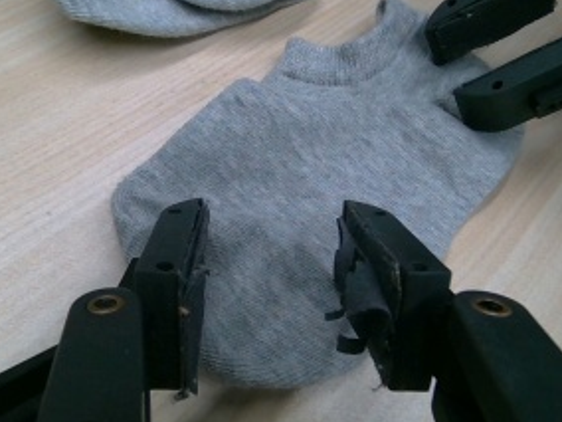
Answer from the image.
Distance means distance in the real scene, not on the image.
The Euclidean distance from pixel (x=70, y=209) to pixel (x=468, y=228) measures 11.8 cm.
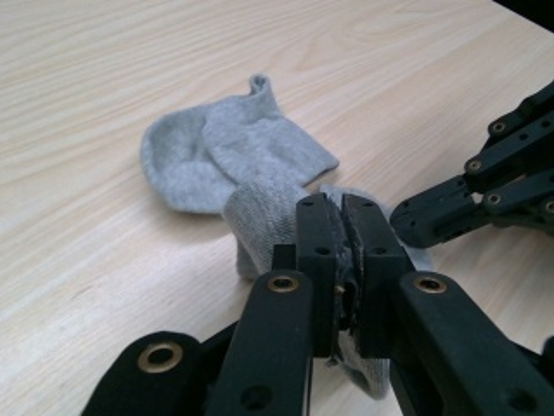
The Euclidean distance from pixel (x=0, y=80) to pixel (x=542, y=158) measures 29.9 cm.
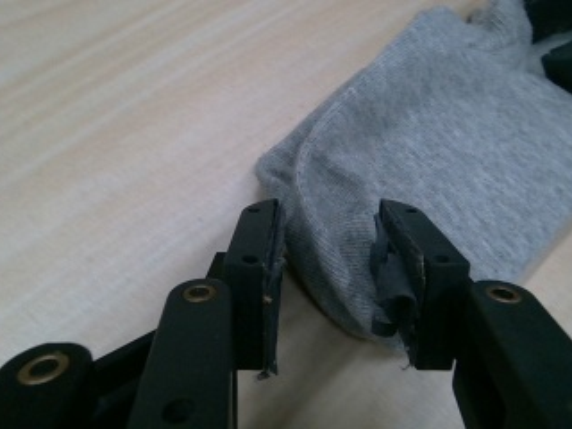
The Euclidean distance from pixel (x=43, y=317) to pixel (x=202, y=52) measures 10.5 cm.
